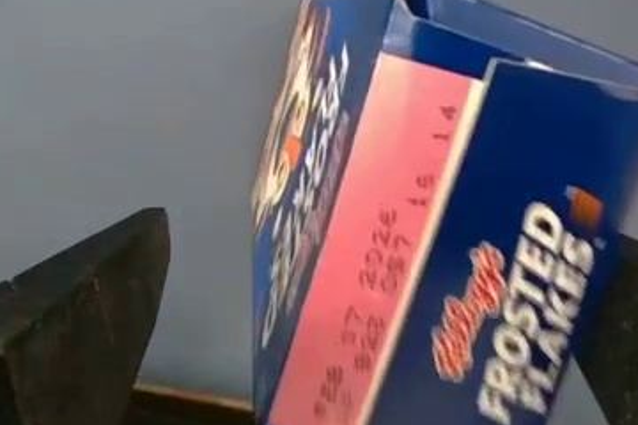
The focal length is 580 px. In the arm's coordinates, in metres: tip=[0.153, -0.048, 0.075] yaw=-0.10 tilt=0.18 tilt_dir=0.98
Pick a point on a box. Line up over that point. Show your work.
Box: pixel (461, 137)
Going straight down, the gripper lands at: (355, 233)
Offset right in the image ≈ 0.007 m
Offset up in the image ≈ 0.025 m
Image right, in the arm's axes = (cos(yaw), sin(yaw)) = (cos(-0.10), sin(-0.10)) = (0.995, -0.100)
Image up, in the arm's axes = (-sin(yaw), cos(yaw)) = (0.100, 0.995)
Move = offset right * image right + offset up * image up = 0.007 * (0.995, -0.100) + 0.025 * (0.100, 0.995) = (0.009, 0.024) m
New position = tip + move = (0.153, -0.048) + (0.009, 0.024) = (0.162, -0.024) m
Distance to move = sqrt(0.009^2 + 0.024^2) = 0.026 m
Lined up before moving (within 0.02 m)? 0.026 >= 0.02, so no
